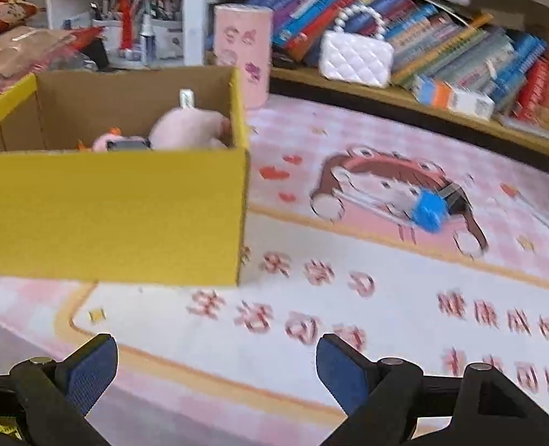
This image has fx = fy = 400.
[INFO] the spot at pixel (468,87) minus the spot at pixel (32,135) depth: 29 cm.
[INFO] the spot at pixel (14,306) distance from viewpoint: 26 cm.
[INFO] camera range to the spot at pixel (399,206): 45 cm.
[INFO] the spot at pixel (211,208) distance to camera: 27 cm.
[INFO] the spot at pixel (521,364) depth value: 28 cm.
